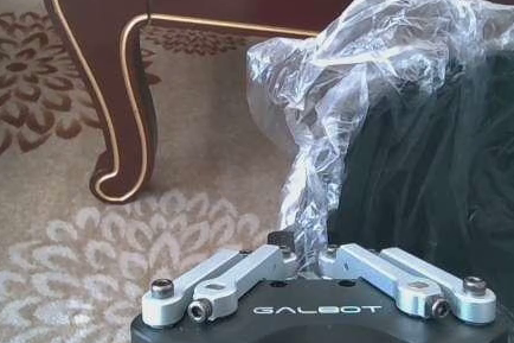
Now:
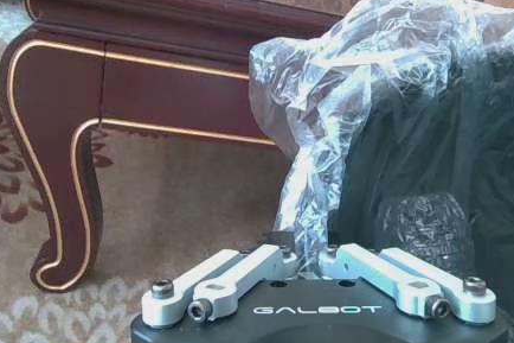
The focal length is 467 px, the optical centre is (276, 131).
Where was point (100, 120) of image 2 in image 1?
[148, 16]
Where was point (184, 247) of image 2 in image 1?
[239, 160]
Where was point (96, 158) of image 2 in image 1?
[144, 75]
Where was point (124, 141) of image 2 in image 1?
[171, 59]
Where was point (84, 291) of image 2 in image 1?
[144, 202]
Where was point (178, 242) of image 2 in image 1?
[233, 156]
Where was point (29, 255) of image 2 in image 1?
[86, 169]
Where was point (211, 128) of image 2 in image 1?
[269, 21]
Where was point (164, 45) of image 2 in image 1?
out of view
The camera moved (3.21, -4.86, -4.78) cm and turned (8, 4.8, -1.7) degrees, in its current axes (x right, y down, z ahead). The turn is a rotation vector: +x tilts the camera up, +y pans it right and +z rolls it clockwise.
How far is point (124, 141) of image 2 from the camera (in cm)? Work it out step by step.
In image 1: (171, 59)
Lens distortion: small
Without the rotation = (171, 59) rotated by (-8, -4.8, 1.7) degrees = (132, 120)
Shift in y = 120 - 141 = -21 px
Pixels from centre = 120 - 131 = -11 px
Depth = (focal length * move down - pixels from centre * move ahead) / shift = (467 * (-4.86) - (-11) * (-4.78)) / (-21) = (-2269.62 - 52.58) / (-21) = -2322.2 / (-21) = 110.6 cm
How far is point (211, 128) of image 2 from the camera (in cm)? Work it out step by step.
In image 1: (269, 21)
Lens distortion: small
Without the rotation = (269, 21) rotated by (-8, -4.8, 1.7) degrees = (233, 87)
Shift in y = 87 - 128 = -41 px
Pixels from centre = 87 - 131 = -44 px
Depth = (focal length * move down - pixels from centre * move ahead) / shift = (467 * (-4.86) - (-44) * (-4.78)) / (-41) = (-2269.62 - 210.32) / (-41) = -2479.94 / (-41) = 60.5 cm
